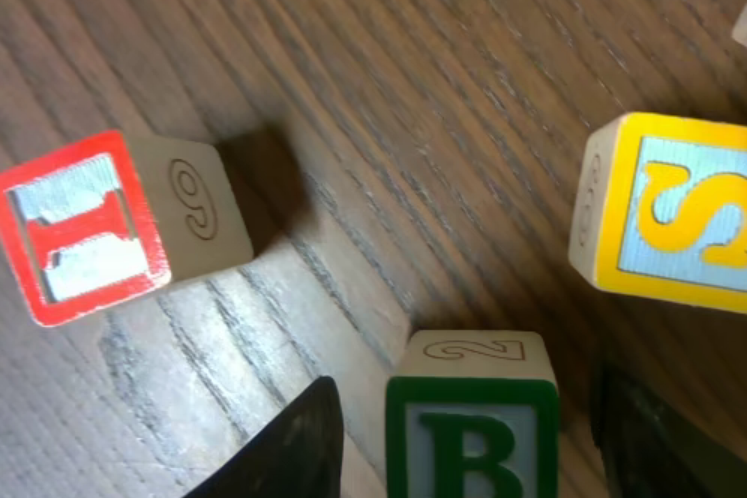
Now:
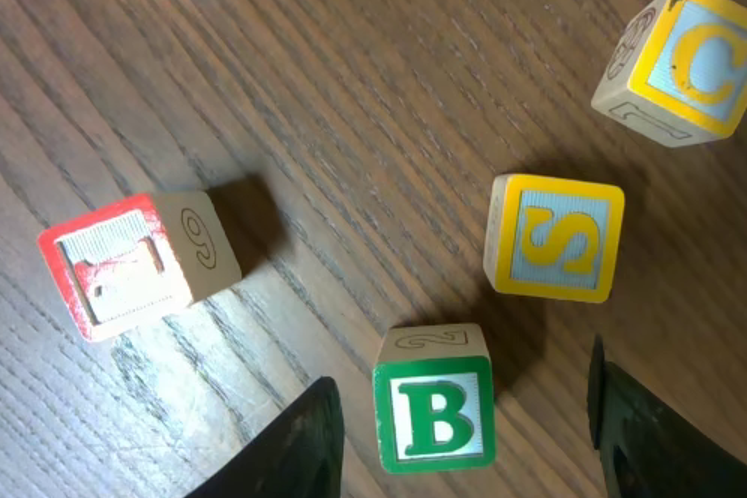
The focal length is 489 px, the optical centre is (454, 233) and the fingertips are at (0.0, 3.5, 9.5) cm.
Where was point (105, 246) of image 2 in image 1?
[66, 200]
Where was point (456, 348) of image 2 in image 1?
[508, 366]
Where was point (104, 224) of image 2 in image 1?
[66, 170]
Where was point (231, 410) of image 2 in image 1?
[234, 425]
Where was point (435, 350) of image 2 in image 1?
[478, 365]
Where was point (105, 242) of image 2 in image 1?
[66, 194]
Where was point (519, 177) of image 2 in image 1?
[639, 117]
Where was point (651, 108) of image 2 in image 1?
out of view
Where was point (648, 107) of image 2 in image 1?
out of view
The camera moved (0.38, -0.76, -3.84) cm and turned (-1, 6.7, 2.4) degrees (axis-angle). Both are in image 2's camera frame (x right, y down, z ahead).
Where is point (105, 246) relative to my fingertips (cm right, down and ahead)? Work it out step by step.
In image 1: (66, 200)
Lens distortion: small
Without the rotation = (66, 200) rotated by (1, -6.7, -2.4) degrees = (-39, 207)
Disparity in x = -39 − 105 = -144 px
Pixels from centre = -39 − 454 = -493 px
Depth = (focal length × move right − pixels from centre × move ahead) / disparity = (489 × 0.38 − (-493) × (-3.84)) / (-144) = (185.82 − 1893.12) / (-144) = -1707.3 / (-144) = 11.9 cm
Right of the camera = (x − centre x) × depth / focal length = (105 − 454) × 11.9 / 489 = -8.5 cm
Down from the camera = (y − centre y) × depth / focal length = (246 − 233) × 11.9 / 489 = 0.3 cm
From the fingertips = (right, down, depth) − fingertips = (-8.5, 0.3, 11.9) − (0.0, 3.5, 9.5) = (-8.5, -3.2, 2.4) cm
If I closed now, would that point be between the fingertips? no
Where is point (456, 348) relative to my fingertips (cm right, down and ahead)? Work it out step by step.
In image 1: (508, 366)
Lens distortion: small
Without the rotation = (508, 366) rotated by (1, -6.7, -2.4) degrees = (456, 355)
Disparity in y = 355 − 348 = 7 px, too small to triangulate
Estimated depth ≈ 12.5 cm
Right of the camera = (x − centre x) × depth / focal length = (456 − 454) × 12.5 / 489 = 0.1 cm
Down from the camera = (y − centre y) × depth / focal length = (348 − 233) × 12.5 / 489 = 2.9 cm
From the fingertips = (right, down, depth) − fingertips = (0.1, 2.9, 12.5) − (0.0, 3.5, 9.5) = (0.1, -0.6, 3.0) cm
If I closed now, would that point be between the fingertips? no
